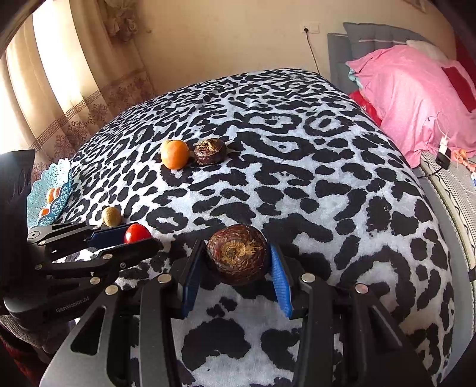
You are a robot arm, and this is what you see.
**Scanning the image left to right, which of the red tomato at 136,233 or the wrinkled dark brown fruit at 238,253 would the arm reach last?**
The wrinkled dark brown fruit.

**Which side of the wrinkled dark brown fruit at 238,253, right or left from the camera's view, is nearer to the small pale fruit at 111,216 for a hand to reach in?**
Left.

